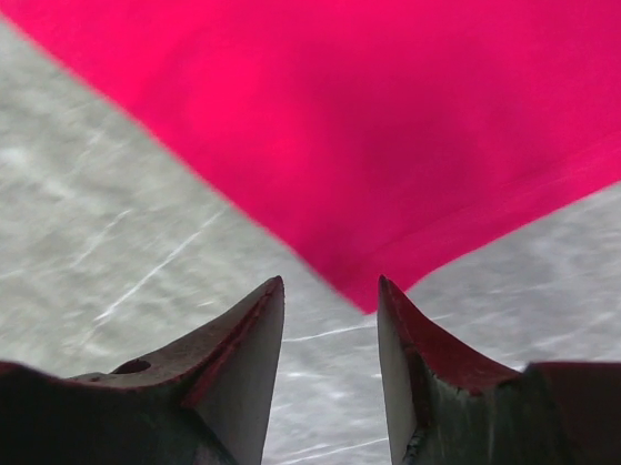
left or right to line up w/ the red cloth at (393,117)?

Right.

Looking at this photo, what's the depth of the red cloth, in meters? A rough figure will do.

0.13 m.

